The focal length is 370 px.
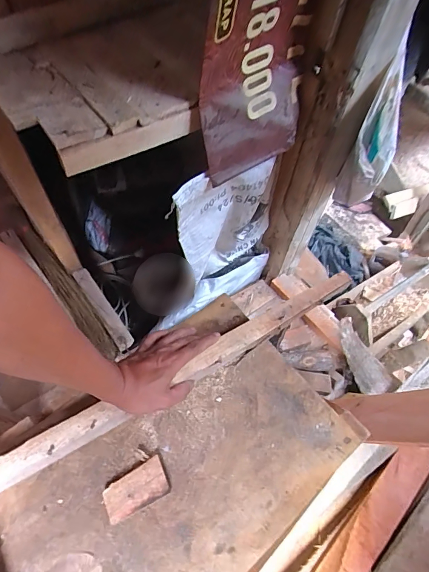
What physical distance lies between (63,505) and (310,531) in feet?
2.267

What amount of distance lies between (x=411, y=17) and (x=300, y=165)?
34.7 cm

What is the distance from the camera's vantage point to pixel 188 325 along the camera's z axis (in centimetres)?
56.7

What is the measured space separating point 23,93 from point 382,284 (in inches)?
53.68

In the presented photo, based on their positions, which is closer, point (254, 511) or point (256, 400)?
point (254, 511)

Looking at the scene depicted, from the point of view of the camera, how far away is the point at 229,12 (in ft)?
1.754

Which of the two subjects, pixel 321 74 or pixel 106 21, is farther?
pixel 106 21

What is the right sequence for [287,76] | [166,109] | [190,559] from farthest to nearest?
[287,76] > [166,109] > [190,559]

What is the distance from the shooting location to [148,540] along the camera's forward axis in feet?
1.410

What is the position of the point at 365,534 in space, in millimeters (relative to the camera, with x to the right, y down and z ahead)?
(352, 579, 853)

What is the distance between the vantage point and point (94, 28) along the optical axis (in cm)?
76.6

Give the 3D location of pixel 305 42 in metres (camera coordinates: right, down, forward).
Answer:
(0.164, -0.438, 0.659)

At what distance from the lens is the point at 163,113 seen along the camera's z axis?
64.0 cm

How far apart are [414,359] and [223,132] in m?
1.381

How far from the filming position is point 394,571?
80.5 centimetres

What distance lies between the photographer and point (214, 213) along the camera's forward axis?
941mm

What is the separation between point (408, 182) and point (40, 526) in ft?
6.870

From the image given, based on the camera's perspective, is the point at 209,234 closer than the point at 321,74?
No

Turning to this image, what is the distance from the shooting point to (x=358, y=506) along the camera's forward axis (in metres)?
0.886

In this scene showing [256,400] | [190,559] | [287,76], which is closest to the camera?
[190,559]

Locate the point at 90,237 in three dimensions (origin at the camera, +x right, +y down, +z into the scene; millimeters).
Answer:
(-636, -250, 1882)

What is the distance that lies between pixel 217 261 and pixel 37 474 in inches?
30.94

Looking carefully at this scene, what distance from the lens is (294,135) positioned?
0.795 metres
